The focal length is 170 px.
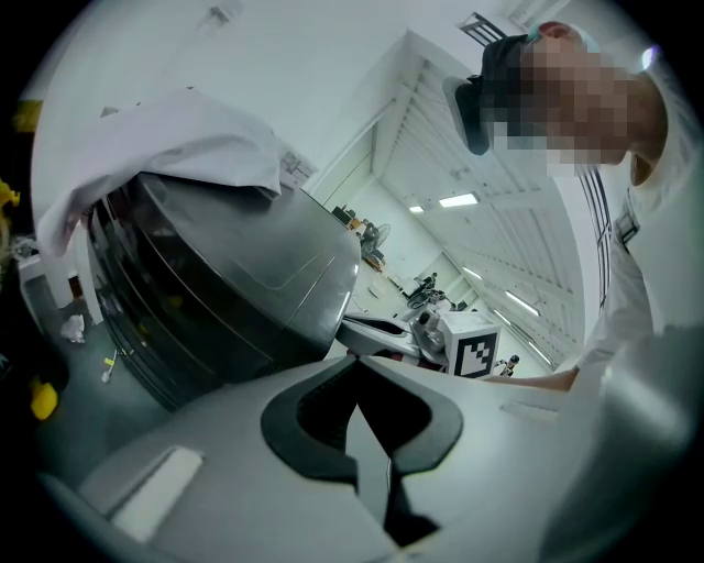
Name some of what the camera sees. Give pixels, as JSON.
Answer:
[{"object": "white cloth", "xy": [177, 144]}]

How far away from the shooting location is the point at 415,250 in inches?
206.01

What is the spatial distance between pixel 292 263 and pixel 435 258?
580.9 cm

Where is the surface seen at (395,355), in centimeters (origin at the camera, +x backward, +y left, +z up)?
(-17.6, -4.5, -8.8)

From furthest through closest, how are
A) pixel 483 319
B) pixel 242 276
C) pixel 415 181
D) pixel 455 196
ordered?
pixel 415 181 → pixel 455 196 → pixel 483 319 → pixel 242 276

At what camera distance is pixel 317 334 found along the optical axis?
0.106 metres

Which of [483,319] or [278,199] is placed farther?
[278,199]

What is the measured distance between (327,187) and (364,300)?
2399 millimetres

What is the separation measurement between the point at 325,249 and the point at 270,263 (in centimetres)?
13.3

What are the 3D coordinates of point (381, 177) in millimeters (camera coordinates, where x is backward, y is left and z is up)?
(-4880, -837, 3266)

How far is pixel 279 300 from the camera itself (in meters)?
0.105

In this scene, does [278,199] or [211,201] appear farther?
[278,199]

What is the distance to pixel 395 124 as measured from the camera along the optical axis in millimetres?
2192

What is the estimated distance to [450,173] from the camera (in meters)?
1.917

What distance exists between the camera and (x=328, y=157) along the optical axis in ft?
5.583

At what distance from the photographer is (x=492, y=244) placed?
10.476 feet

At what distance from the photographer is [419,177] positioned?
11.404 feet

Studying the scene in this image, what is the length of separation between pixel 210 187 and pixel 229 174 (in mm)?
25
